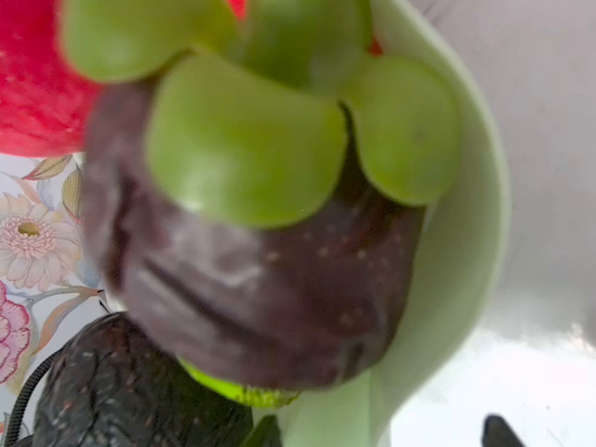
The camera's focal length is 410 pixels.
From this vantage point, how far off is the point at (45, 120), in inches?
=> Approx. 4.2 in
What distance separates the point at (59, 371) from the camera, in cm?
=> Approx. 14.0 cm
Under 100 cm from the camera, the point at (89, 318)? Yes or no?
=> Yes
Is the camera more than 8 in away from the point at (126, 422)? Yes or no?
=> No
